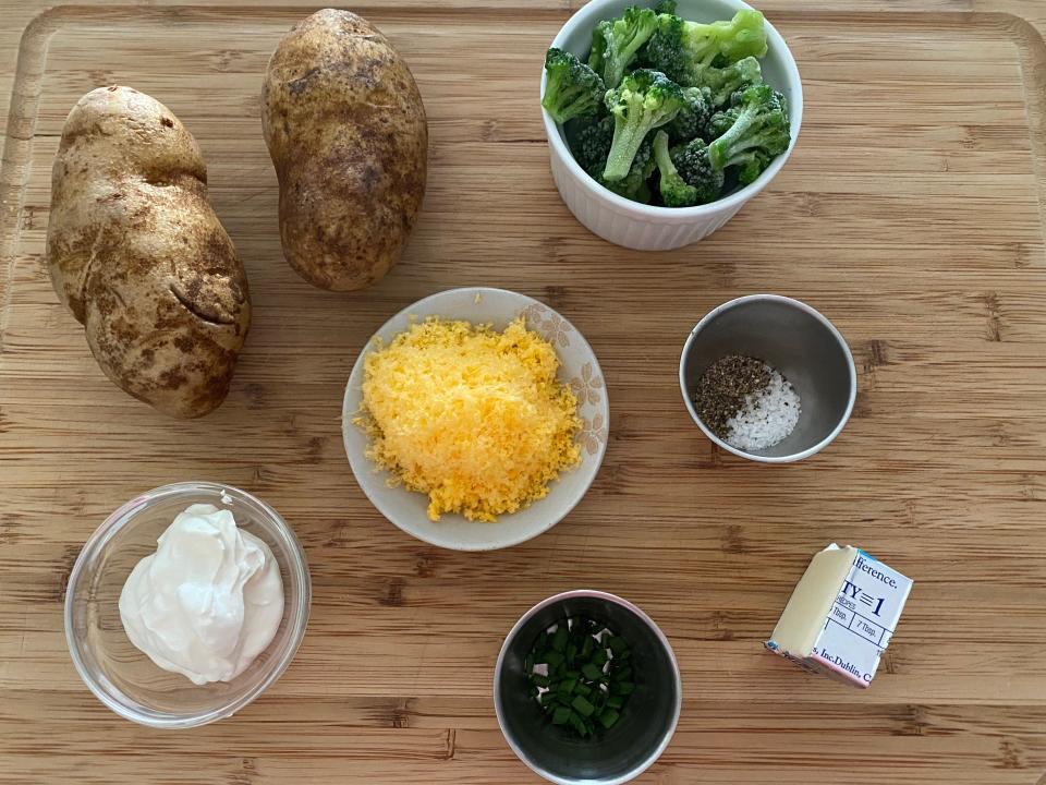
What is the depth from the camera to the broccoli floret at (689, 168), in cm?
31.1
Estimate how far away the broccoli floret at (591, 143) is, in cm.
32.1
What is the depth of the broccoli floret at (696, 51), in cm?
31.4
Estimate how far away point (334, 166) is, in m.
0.330
